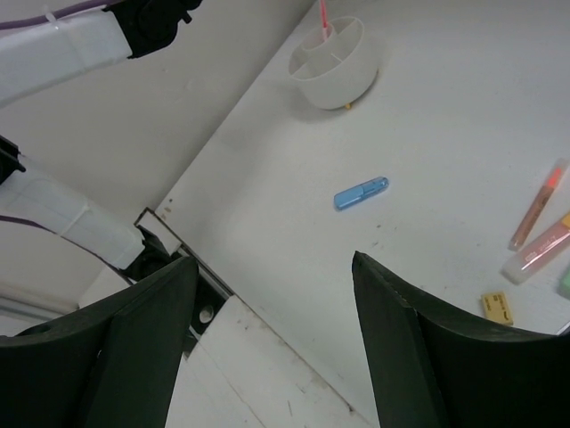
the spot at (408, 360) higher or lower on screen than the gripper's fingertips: lower
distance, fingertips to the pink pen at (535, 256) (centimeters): 34
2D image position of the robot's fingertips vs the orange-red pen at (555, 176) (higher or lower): lower
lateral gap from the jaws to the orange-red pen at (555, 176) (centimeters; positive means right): 31
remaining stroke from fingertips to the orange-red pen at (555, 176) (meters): 0.21
